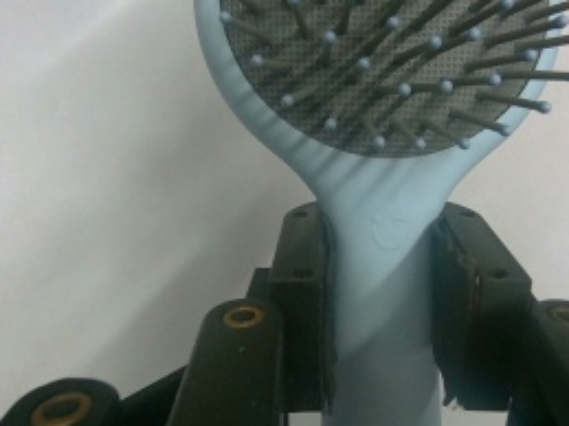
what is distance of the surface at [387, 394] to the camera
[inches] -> 3.4in
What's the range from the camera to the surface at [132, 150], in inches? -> 7.6in
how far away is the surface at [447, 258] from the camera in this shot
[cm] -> 8.2cm
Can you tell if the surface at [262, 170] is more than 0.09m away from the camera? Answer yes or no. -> yes
